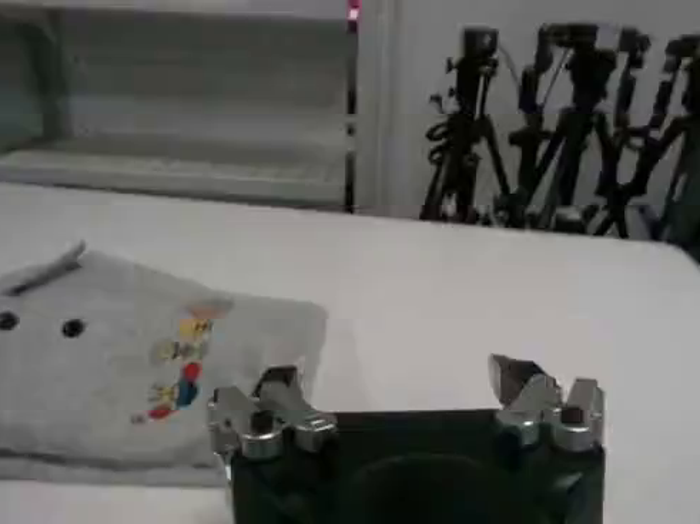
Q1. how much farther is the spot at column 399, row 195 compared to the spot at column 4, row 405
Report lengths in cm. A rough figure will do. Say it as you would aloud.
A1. one hundred twenty-three centimetres

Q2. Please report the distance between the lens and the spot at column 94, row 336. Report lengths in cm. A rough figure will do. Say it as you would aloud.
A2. thirty-eight centimetres

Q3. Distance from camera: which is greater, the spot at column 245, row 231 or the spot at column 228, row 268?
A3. the spot at column 245, row 231

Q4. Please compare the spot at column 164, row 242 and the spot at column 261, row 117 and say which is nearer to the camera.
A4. the spot at column 164, row 242

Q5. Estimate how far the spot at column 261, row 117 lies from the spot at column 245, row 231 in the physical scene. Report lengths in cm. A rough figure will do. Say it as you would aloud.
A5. eighty-nine centimetres

